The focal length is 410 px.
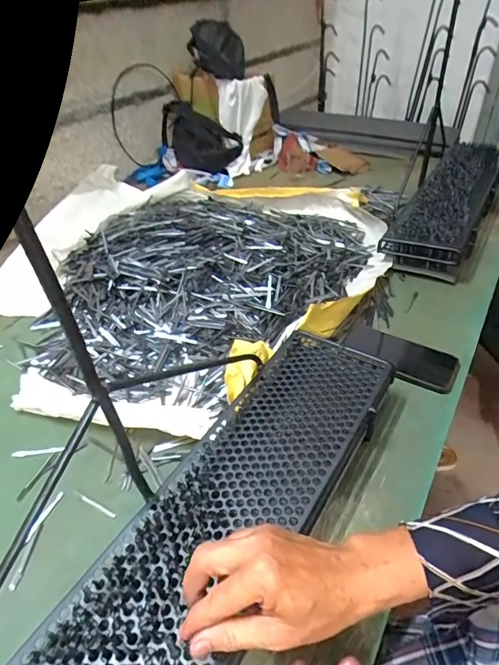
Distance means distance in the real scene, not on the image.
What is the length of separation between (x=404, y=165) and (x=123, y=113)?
881mm

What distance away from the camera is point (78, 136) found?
3.645 feet

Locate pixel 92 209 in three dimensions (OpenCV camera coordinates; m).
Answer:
(-0.419, -0.328, 1.089)

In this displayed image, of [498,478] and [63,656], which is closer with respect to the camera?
[63,656]

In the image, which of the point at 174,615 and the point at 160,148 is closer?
the point at 174,615

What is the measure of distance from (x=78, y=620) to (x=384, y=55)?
2363 millimetres

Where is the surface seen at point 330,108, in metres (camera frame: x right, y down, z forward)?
(0.487, -1.338, 2.438)

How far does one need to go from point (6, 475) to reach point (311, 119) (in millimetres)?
1602

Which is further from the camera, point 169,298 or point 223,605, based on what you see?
point 169,298

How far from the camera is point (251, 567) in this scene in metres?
0.273

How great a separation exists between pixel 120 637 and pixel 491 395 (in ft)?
4.780

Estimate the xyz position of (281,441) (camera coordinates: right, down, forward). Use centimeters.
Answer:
(3.5, 12.0, 45.0)

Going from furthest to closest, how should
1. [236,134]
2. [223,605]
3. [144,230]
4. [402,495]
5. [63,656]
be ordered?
[236,134]
[144,230]
[402,495]
[63,656]
[223,605]

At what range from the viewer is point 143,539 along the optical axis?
14.64 inches

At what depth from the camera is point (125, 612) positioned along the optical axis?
329 millimetres

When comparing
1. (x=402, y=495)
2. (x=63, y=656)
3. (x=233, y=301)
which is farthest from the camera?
(x=233, y=301)

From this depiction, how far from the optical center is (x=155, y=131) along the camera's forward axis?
53.47 inches

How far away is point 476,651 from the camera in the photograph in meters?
0.358

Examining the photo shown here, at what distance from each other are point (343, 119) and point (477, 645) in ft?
5.258

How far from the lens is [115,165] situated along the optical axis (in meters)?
1.275

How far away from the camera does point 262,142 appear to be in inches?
55.68

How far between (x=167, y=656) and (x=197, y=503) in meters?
0.121

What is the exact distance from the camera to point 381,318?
2.305 ft
